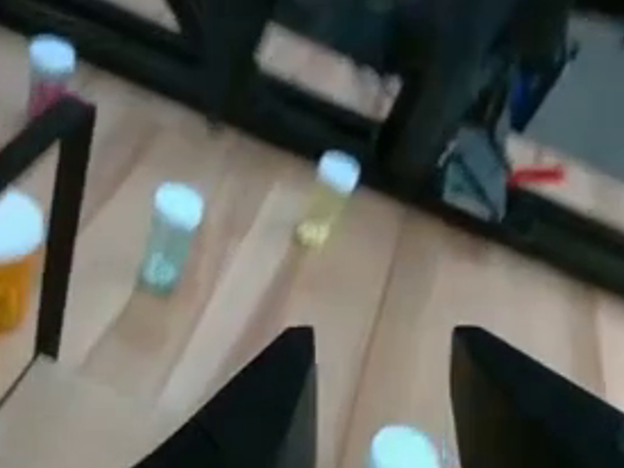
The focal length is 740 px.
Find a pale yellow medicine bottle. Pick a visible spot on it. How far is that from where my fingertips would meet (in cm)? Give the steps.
Where the fingertips would meet: pixel (399, 366), depth ≈ 10.9 cm
Pale yellow medicine bottle: pixel (336, 185), depth ≈ 46.7 cm
Ahead = object depth - fingertip depth = 46.7 - 10.9 = 35.8 cm
Right of the fingertips ≈ -0.5 cm
Down from the fingertips ≈ -5.3 cm
Straight-line distance = sqrt(ahead^2 + right^2 + down^2) = sqrt(35.8^2 + (-0.5)^2 + (-5.3)^2) = 36.2 cm
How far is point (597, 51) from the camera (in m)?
3.355
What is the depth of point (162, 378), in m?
0.386
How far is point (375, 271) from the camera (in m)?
0.507
